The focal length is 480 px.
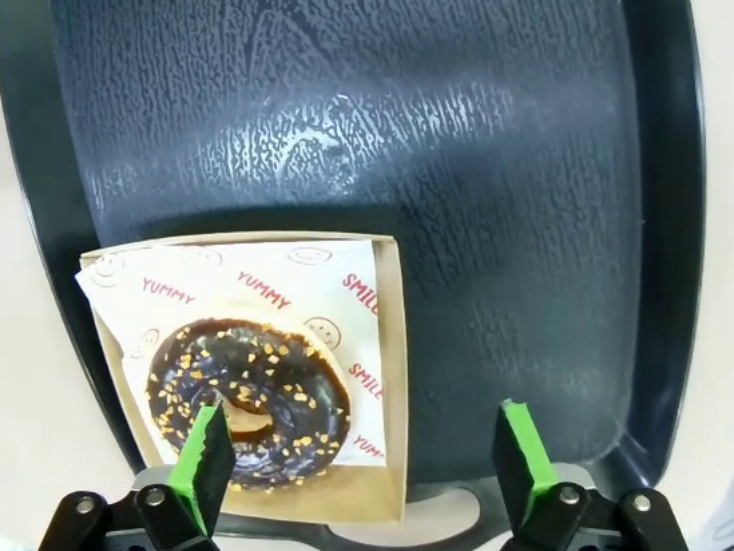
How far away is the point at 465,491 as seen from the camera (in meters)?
0.245

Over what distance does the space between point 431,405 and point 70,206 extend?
0.198 metres

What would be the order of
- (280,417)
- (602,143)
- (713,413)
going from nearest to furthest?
(602,143) < (280,417) < (713,413)

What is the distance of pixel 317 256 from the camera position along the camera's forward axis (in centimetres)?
17.7

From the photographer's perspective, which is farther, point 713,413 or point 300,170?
point 713,413

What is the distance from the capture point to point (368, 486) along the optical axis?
21.5cm

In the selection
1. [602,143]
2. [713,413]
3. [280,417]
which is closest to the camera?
[602,143]

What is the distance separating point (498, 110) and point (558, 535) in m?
0.151

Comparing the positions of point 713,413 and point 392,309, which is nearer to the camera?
point 392,309

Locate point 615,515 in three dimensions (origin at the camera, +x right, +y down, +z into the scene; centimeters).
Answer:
(5.6, 5.3, 8.9)

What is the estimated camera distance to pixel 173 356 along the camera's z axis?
19.3 centimetres

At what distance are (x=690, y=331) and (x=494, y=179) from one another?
0.110 m

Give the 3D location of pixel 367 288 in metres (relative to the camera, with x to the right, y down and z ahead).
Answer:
(0.000, 0.005, 0.179)

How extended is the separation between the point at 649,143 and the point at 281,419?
7.61 inches

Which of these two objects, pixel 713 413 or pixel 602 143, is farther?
pixel 713 413

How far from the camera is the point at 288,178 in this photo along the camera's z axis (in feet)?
0.636

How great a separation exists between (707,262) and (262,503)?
0.252m

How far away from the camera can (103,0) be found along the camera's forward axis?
0.557 ft

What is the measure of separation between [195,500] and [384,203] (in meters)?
0.132

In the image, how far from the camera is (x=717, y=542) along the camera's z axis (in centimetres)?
138.6

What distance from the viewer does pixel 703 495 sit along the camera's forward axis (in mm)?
251

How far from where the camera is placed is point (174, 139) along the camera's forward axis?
191 millimetres

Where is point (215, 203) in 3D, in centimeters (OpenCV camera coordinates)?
(-6.5, -3.1, 20.0)
